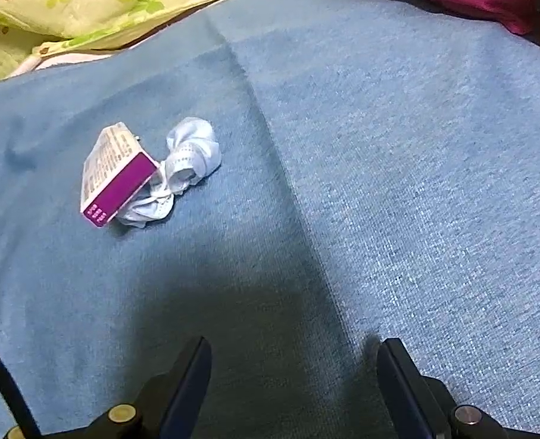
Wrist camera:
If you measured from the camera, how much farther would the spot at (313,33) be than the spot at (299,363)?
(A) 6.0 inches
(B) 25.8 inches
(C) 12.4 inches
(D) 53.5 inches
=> (A)
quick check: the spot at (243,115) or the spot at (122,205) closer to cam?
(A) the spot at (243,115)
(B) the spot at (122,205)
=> (B)
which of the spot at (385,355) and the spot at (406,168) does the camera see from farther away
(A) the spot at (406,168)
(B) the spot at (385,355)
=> (A)
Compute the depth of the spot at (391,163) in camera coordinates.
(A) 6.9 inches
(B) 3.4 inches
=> (A)
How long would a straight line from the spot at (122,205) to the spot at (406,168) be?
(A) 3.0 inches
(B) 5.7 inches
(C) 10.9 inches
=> (B)
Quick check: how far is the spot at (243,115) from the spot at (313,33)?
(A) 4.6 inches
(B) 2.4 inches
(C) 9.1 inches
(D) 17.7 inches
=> (A)
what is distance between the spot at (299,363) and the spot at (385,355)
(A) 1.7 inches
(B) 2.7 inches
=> (A)
